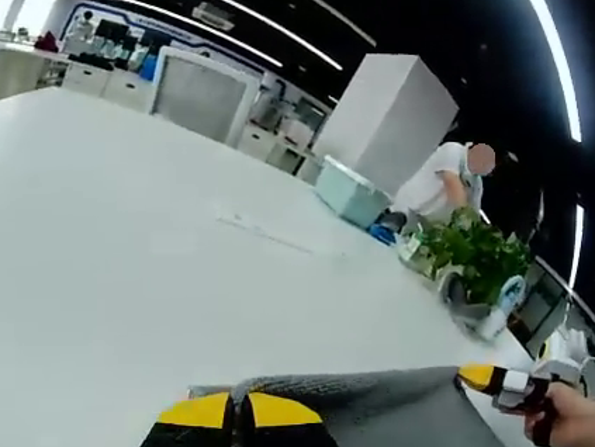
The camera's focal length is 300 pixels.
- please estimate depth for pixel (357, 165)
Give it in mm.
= 3423
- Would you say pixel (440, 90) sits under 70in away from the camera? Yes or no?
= no
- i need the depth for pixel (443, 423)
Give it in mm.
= 210
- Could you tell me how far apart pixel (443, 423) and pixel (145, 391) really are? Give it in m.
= 0.259
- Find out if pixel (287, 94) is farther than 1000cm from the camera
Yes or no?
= no
